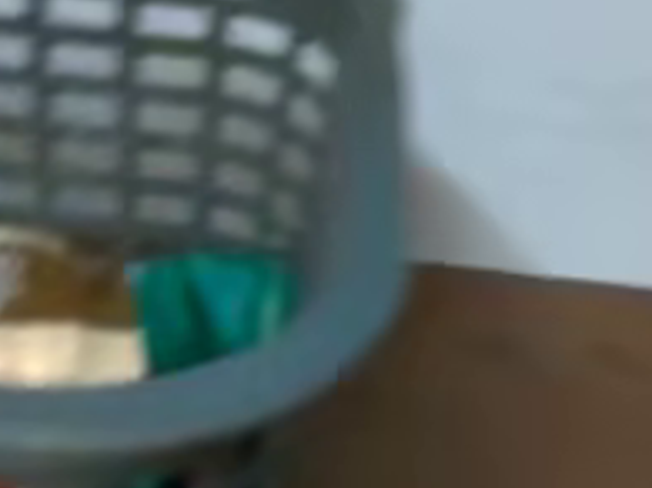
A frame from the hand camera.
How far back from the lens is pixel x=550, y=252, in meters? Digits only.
0.737
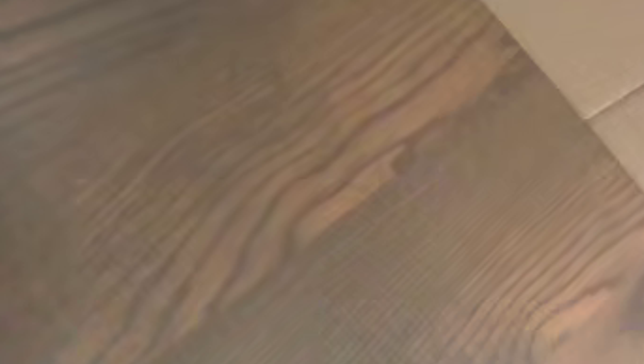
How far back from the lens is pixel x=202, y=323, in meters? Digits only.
0.429
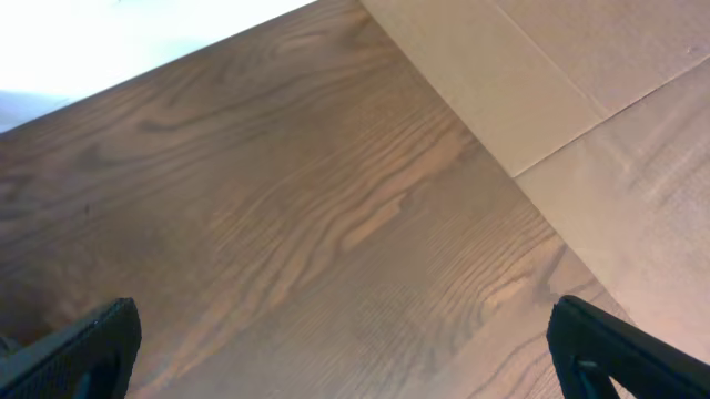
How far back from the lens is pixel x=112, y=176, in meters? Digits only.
0.432
